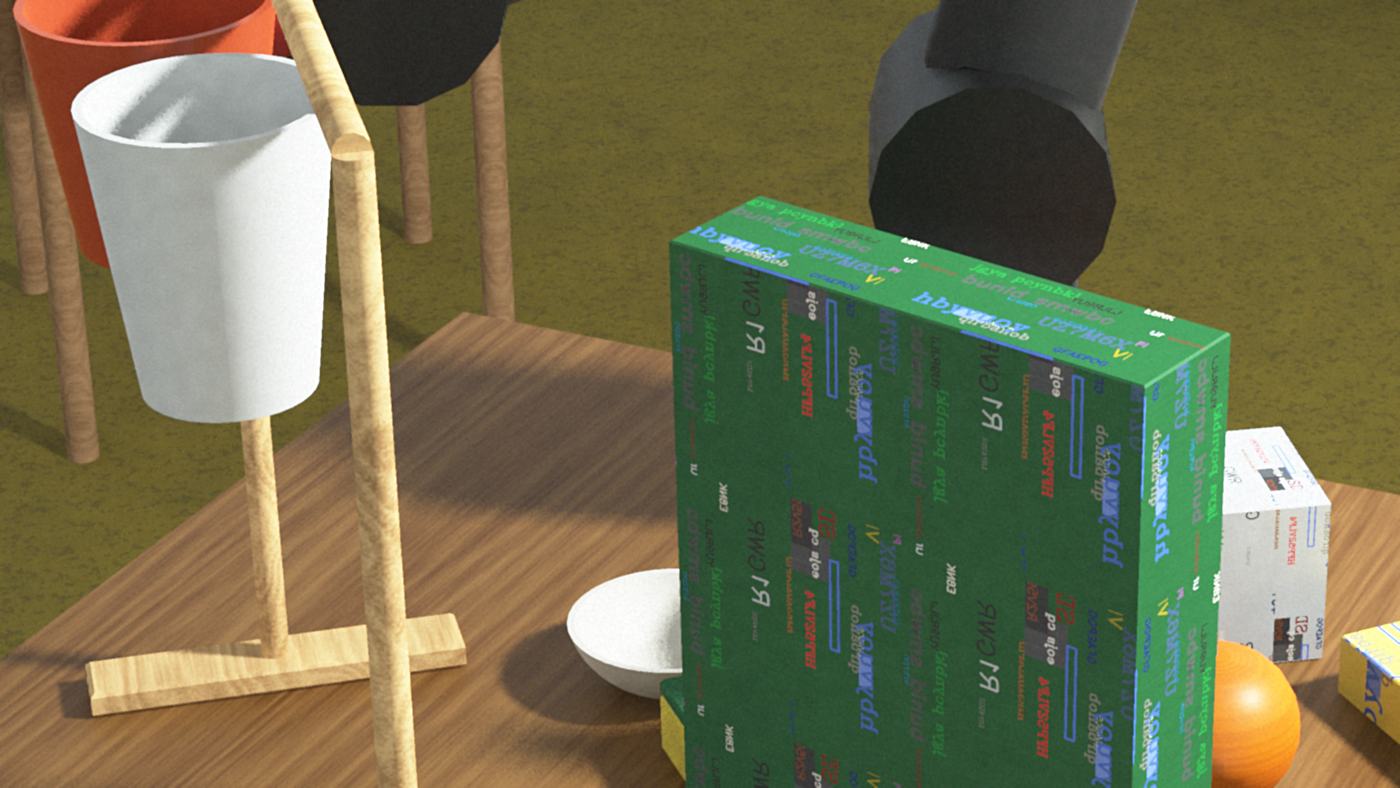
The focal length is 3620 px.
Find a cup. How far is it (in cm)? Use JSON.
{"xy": [212, 228], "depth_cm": 108.5}
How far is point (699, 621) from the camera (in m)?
1.35
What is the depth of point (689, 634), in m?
1.35
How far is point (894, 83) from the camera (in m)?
1.60
